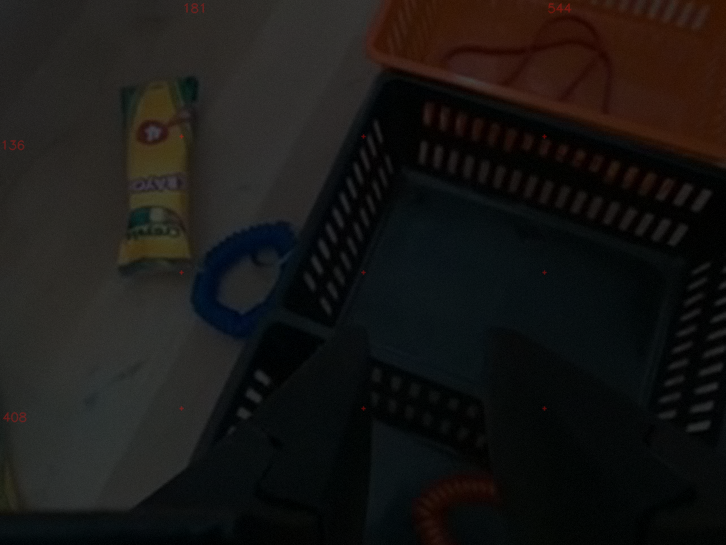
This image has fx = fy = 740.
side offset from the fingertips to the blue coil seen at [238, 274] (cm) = left: 6.0
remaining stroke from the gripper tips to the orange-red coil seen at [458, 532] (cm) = 11.6
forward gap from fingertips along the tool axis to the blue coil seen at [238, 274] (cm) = 19.3
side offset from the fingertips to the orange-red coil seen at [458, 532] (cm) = right: 2.7
